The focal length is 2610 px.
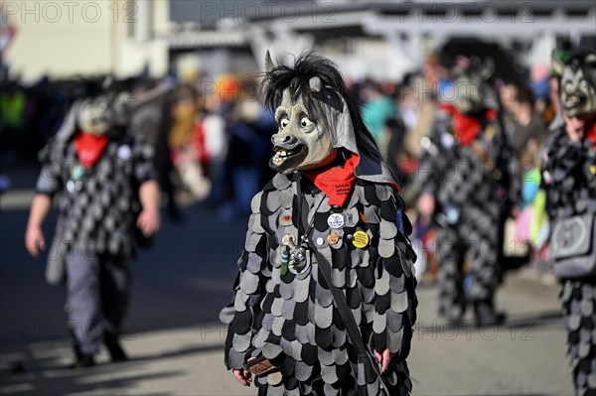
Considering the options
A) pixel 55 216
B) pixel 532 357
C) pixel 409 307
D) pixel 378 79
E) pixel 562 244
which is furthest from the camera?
pixel 378 79

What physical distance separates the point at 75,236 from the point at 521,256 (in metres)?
3.49

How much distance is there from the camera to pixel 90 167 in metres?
18.5

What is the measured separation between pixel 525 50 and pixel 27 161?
19.4 metres

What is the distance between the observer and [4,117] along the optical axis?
62219 millimetres

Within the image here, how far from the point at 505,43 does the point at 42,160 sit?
3163 centimetres

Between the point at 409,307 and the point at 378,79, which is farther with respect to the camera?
the point at 378,79

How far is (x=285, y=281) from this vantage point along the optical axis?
1083cm

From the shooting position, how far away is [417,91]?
34.2m

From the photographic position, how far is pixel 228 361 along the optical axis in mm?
10891

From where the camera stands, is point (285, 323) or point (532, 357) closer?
point (285, 323)

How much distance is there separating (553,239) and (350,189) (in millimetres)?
4069

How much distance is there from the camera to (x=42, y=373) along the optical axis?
709 inches

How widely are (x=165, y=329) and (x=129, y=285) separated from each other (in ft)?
8.24

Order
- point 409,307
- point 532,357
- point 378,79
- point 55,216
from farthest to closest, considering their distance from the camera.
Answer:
point 378,79, point 55,216, point 532,357, point 409,307

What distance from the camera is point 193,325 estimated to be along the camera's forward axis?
21.8 meters

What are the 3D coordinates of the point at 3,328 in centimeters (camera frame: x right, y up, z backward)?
(-243, -107, -2150)

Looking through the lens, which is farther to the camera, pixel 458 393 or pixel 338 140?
pixel 458 393

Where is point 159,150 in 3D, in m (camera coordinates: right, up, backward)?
(-1.96, 0.67, -36.78)

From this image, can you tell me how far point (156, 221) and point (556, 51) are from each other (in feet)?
11.9

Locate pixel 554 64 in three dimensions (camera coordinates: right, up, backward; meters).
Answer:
(1.53, 0.80, -15.55)

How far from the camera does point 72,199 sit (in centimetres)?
1855

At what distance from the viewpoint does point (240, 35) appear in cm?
7587
